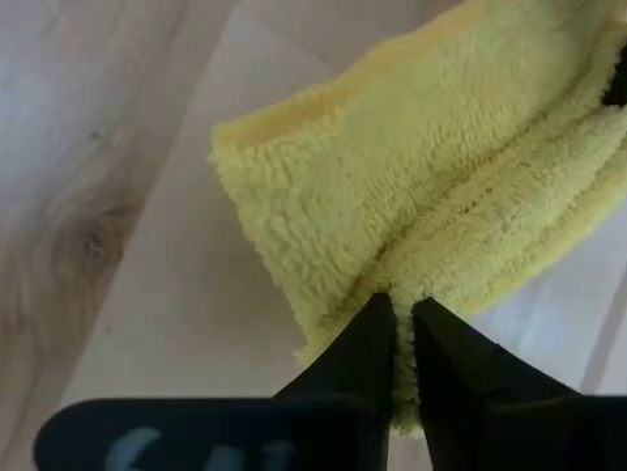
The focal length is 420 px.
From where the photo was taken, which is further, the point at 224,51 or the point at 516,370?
the point at 224,51

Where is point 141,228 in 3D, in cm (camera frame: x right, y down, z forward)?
(-3.7, -0.2, 9.7)

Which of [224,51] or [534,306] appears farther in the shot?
[534,306]

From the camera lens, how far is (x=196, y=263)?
0.102m

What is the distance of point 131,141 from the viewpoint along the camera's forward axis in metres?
0.093

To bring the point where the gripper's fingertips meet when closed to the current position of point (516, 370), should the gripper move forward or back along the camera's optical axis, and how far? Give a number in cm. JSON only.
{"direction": "back", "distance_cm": 4.6}

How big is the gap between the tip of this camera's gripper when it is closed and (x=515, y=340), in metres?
0.060

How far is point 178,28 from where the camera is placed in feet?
0.300

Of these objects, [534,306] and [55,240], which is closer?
[55,240]

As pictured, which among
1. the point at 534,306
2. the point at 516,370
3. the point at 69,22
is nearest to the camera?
the point at 516,370

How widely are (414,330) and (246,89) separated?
0.215 ft

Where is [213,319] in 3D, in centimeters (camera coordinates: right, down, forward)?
(-2.4, 2.0, 10.5)

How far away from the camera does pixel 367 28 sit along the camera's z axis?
10.3 centimetres

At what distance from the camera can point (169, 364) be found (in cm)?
10.4

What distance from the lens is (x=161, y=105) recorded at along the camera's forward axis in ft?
0.306

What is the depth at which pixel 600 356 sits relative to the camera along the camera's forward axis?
155mm

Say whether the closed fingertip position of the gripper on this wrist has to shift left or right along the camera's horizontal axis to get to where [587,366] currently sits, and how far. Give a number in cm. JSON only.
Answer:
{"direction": "right", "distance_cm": 8.6}

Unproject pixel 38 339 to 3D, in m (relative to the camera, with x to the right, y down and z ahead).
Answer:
(-0.058, 0.022, 0.095)

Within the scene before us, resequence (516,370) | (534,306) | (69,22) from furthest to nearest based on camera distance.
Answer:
(534,306) → (69,22) → (516,370)

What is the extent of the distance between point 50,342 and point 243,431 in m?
0.078

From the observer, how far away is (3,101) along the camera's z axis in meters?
0.085

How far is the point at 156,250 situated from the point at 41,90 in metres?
0.037

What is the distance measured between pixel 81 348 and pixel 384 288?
0.071 metres

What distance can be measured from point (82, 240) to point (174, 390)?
4.1 centimetres

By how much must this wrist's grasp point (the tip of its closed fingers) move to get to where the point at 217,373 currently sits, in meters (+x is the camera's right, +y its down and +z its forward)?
(-0.045, 0.014, 0.001)

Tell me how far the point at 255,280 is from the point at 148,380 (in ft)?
0.111

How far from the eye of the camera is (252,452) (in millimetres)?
36
